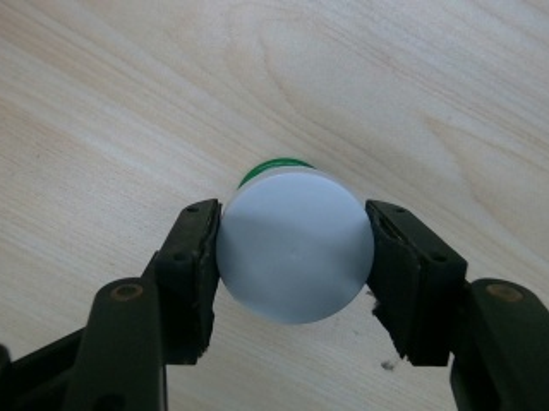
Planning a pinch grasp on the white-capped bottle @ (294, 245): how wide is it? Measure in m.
0.039
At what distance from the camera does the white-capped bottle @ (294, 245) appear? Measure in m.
0.089
